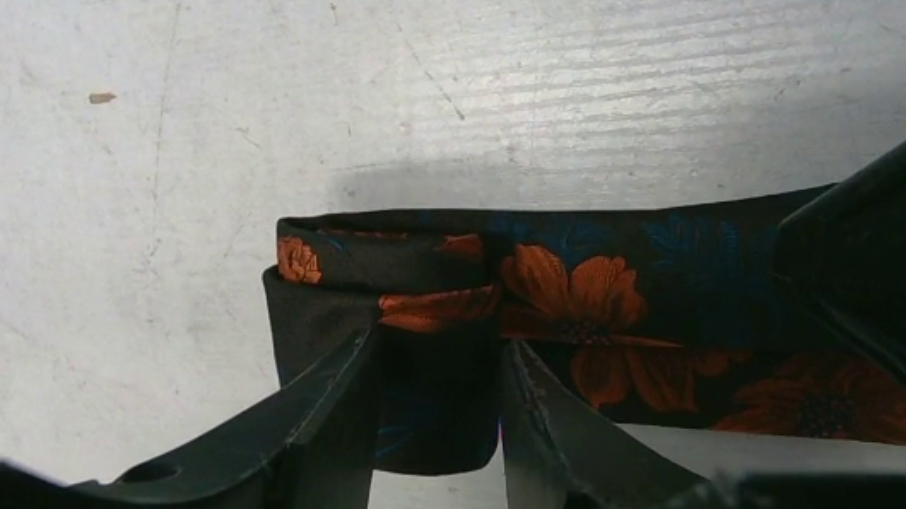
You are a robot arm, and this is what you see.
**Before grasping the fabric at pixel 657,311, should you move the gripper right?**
yep

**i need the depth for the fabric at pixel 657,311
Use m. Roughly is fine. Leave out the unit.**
0.15

